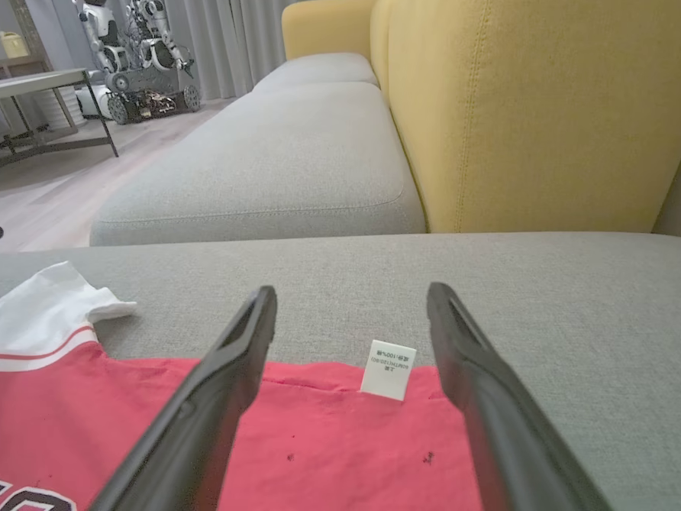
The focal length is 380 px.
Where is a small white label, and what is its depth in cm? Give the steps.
Pixel: (389, 369)
Opposite edges: (382, 396), (394, 344)
Apparent size = √((394 − 382)² + (396 − 344)²) = 53 px
Actual size ≈ 3.1 cm
Depth = focal length × actual size / apparent size = 380 × 3.1 / 53 = 22.2 cm
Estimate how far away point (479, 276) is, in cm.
32.4
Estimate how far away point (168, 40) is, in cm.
287.4
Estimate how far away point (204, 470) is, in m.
0.06
